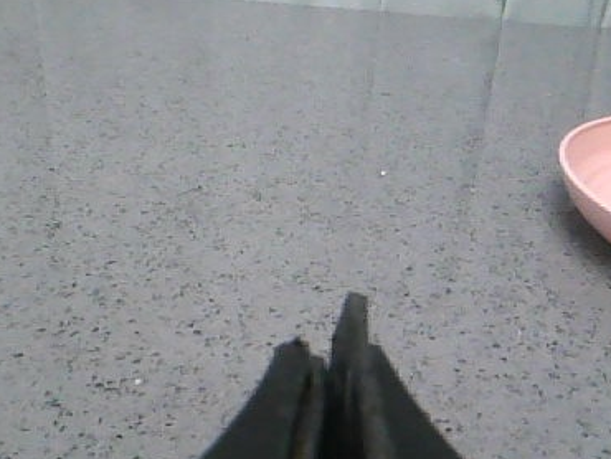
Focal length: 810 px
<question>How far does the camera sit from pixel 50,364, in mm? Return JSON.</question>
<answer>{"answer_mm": 248}</answer>
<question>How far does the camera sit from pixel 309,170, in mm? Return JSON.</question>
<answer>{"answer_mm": 398}</answer>
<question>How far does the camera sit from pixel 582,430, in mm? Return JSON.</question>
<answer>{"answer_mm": 234}</answer>
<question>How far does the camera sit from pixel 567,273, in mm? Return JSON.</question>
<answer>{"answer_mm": 318}</answer>
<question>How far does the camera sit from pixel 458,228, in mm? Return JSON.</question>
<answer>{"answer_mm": 349}</answer>
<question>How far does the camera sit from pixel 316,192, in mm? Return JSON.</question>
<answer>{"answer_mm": 374}</answer>
